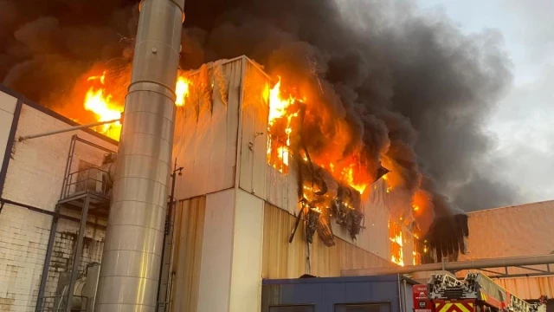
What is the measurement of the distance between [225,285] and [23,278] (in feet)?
21.1

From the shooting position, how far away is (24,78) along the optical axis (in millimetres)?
25453

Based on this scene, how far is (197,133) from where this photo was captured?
20.5 meters

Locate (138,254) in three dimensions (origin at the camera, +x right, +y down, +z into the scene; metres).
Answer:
(-4.01, 2.83, 14.20)

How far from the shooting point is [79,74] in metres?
24.9

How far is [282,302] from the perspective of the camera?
58.0ft

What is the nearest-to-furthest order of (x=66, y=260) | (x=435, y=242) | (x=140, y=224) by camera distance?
(x=140, y=224)
(x=66, y=260)
(x=435, y=242)

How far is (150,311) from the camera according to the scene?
14250 millimetres

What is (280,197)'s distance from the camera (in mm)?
20406

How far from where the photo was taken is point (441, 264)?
22.6 m

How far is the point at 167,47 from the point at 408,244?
2187 centimetres

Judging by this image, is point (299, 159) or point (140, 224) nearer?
point (140, 224)

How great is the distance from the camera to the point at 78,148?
60.1 ft

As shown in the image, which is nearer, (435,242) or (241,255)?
(241,255)

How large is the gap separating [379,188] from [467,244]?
1027 cm

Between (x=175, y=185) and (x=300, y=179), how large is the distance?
5519 millimetres

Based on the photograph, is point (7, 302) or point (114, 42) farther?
point (114, 42)

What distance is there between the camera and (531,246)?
3188 centimetres

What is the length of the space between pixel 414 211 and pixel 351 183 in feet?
33.3

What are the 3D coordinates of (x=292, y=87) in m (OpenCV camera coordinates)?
(0.70, -3.17, 22.66)

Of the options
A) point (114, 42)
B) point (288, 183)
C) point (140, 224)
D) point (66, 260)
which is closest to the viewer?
point (140, 224)

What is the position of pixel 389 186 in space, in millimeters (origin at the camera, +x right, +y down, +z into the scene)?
(6878, 1886, 30219)

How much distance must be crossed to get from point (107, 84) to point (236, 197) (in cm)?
912
